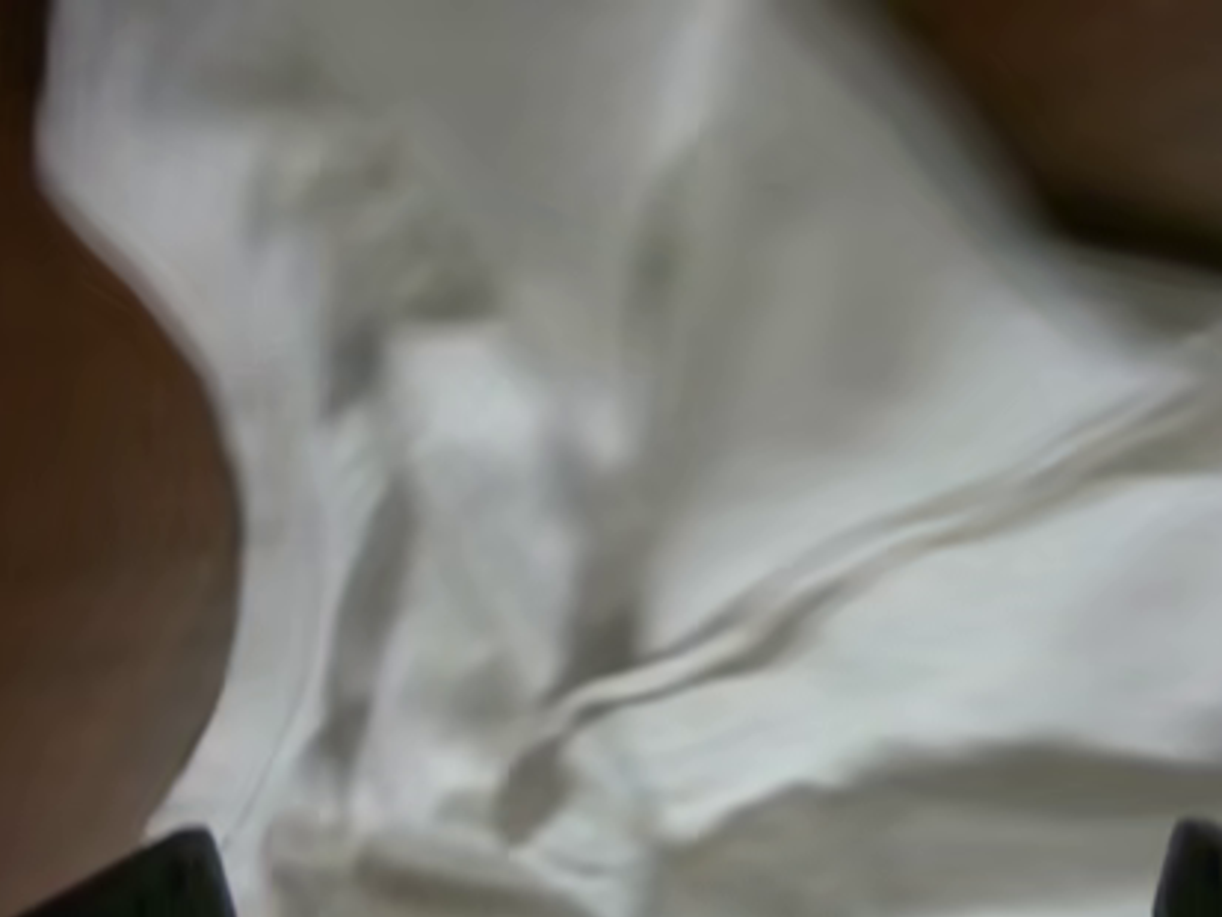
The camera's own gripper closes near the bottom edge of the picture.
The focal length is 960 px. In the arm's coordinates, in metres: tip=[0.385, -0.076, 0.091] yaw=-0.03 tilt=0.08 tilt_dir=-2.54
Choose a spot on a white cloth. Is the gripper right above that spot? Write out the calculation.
White cloth: pixel (853, 548)
Where the gripper would land: (731, 457)
Offset right in the picture ≈ 0.025 m
Offset up in the picture ≈ -0.019 m
Picture right, in the arm's axes = (cos(yaw), sin(yaw)) = (cos(-0.03), sin(-0.03)) = (1.000, -0.030)
Picture up, in the arm's axes = (-sin(yaw), cos(yaw)) = (0.030, 1.000)
Move = offset right × picture right + offset up × picture up = 0.025 × (1.000, -0.030) + (-0.019) × (0.030, 1.000) = (0.024, -0.020) m
Target = tip + move = (0.385, -0.076) + (0.024, -0.020) = (0.409, -0.096) m
Length of the move = √(0.024² + (-0.020)²) = 0.031 m
Lined up (within 0.02 m)? 0.031 ≥ 0.02, so no
